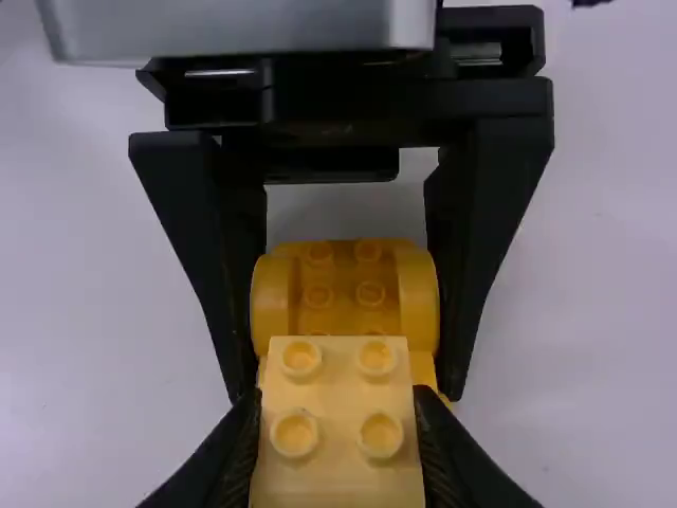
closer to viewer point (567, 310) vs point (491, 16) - point (491, 16)
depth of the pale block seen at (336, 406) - 8 cm
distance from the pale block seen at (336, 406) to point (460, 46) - 9 cm
